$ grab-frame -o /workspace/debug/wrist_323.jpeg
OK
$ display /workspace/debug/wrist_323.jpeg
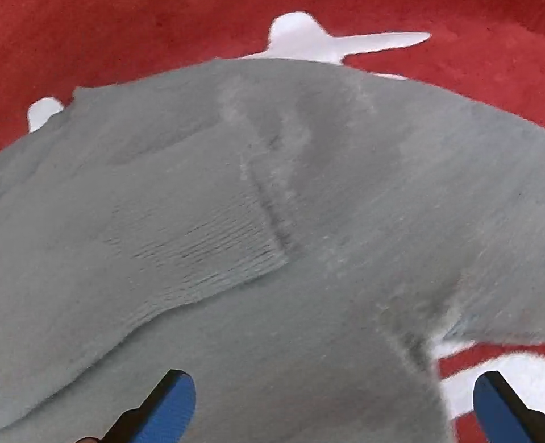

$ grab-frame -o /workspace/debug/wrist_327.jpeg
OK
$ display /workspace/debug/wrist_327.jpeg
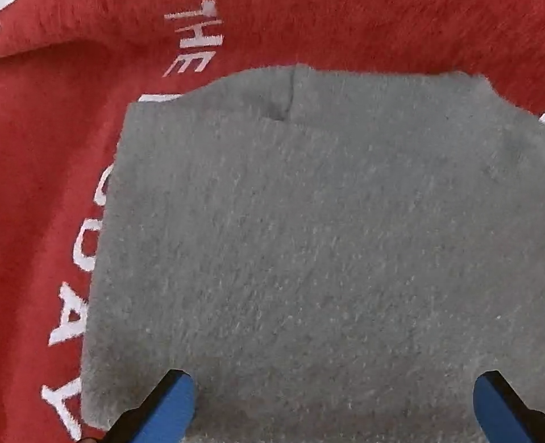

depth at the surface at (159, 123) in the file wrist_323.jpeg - 8 inches
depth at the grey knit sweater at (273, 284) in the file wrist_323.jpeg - 6 inches
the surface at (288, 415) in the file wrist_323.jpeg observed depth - 5 inches
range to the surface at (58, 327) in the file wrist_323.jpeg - 6 inches
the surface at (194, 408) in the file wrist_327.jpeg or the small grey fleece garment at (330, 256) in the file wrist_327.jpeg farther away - The small grey fleece garment at (330, 256) in the file wrist_327.jpeg
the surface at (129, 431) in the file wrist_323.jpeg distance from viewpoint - 3 inches
